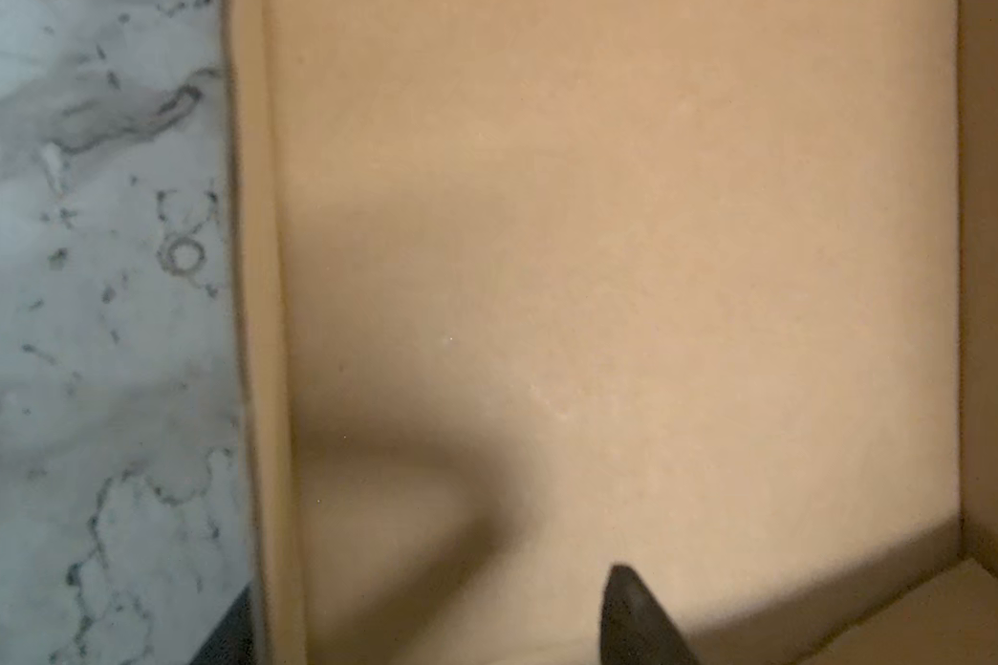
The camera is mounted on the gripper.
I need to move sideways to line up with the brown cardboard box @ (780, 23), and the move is 0.067 m to the right.
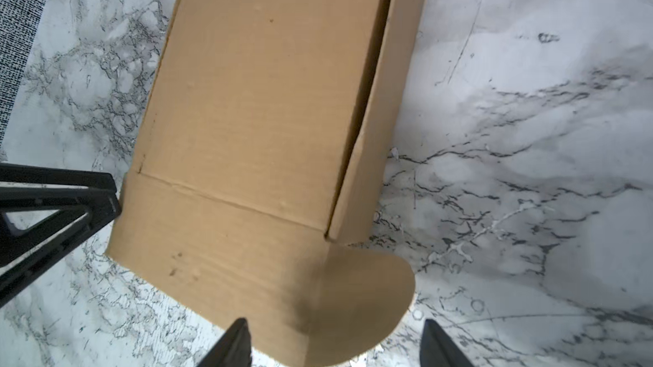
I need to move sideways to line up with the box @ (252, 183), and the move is 0.037 m to the left.
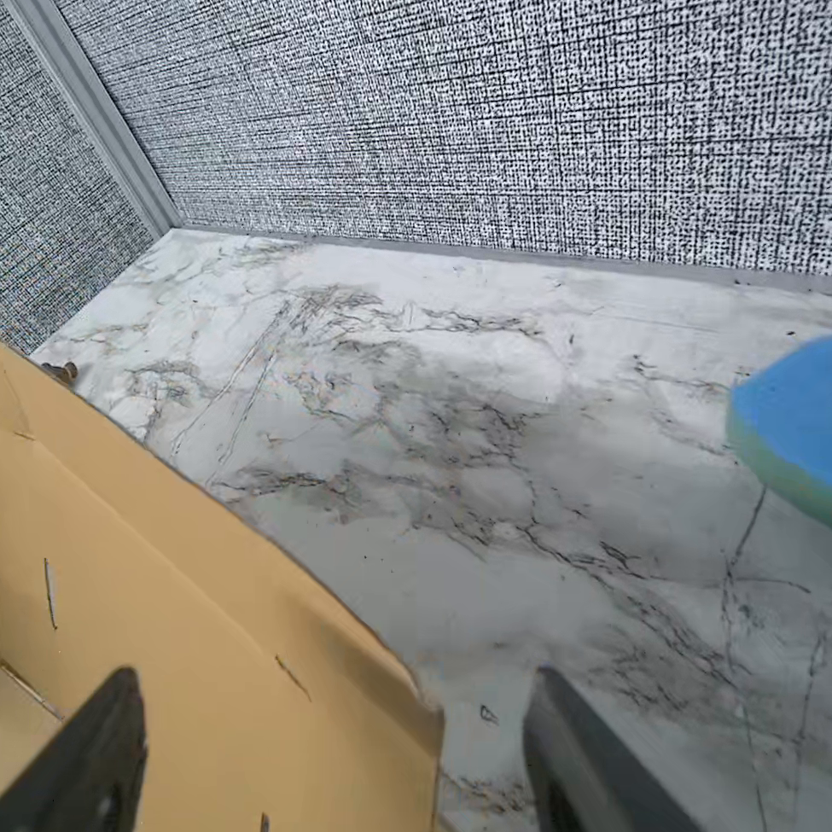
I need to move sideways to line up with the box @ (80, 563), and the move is 0.095 m to the left.
